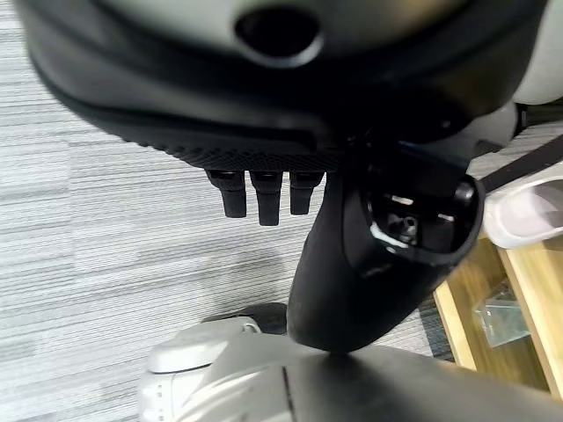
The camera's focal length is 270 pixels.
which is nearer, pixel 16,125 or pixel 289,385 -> Looks like pixel 289,385.
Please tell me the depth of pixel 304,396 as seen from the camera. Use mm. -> Approximately 78 mm.
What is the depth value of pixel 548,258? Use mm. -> Looks like 373 mm.
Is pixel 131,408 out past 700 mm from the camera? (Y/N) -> N
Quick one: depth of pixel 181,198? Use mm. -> Maybe 543 mm.
